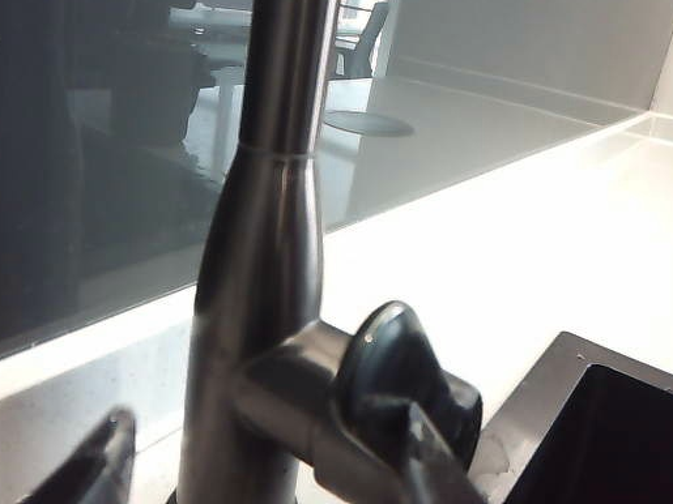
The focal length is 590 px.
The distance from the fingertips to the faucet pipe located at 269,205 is 76 mm.
